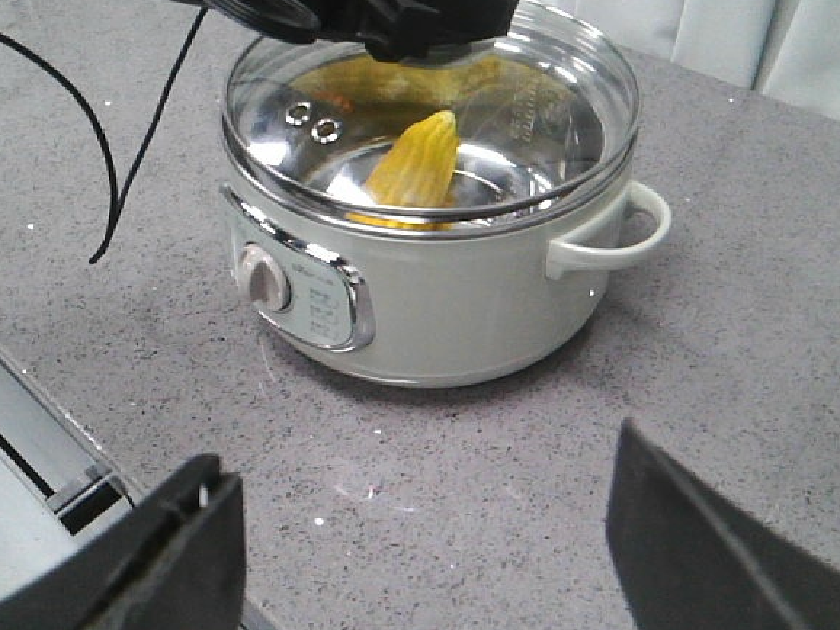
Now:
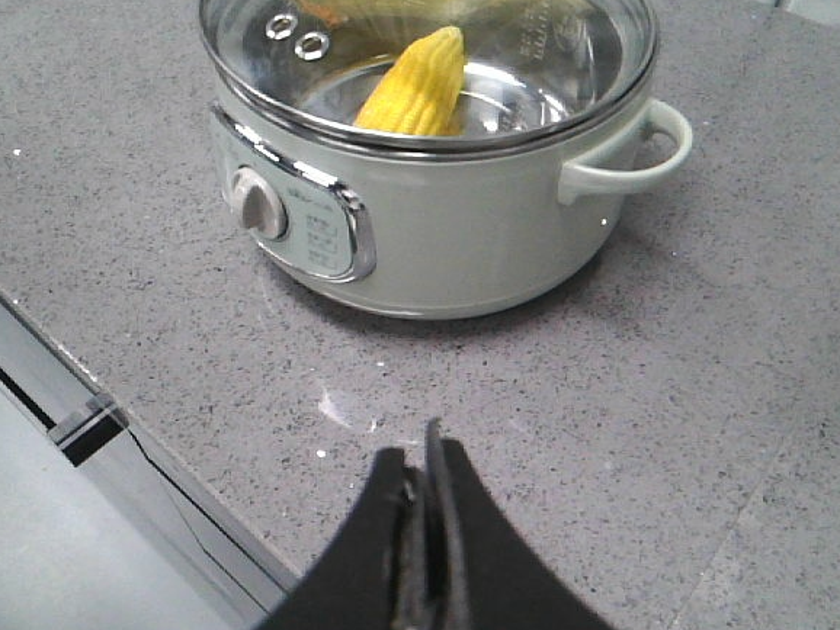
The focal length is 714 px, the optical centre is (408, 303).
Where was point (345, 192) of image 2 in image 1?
[345, 267]
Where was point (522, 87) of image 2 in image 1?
[512, 167]
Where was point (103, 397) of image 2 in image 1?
[103, 464]
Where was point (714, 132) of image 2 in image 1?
[695, 208]
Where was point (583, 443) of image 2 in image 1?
[576, 511]
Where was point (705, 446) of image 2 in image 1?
hidden
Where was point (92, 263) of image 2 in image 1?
[100, 333]
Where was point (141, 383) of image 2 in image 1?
[145, 451]
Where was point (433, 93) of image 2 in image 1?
[429, 173]
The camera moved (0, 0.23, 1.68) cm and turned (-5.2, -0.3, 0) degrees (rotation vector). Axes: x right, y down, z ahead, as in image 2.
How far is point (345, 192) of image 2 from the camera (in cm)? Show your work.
Match in image 1: (345, 267)
Lens distortion: small
Corrected for the turn = (345, 267) rotated by (5.2, 0.3, 0) degrees = (348, 202)
Parallax in y = 202 - 192 = 10 px
Pixels from centre = 202 - 303 = -101 px
Depth = (focal length × move down - pixels from centre × move ahead) / parallax = (714 × 0.23 - (-101) × 1.68) / 10 = (164.22 - (-169.68)) / 10 = 333.9 / 10 = 33.4 cm
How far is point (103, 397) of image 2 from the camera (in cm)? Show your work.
Match in image 1: (103, 464)
Lens distortion: small
Corrected for the turn = (103, 464) rotated by (5.2, 0.3, 0) degrees = (112, 397)
Parallax in x = 112 - 103 = 9 px, too small to triangulate
Depth by eye ≈ 41.1 cm
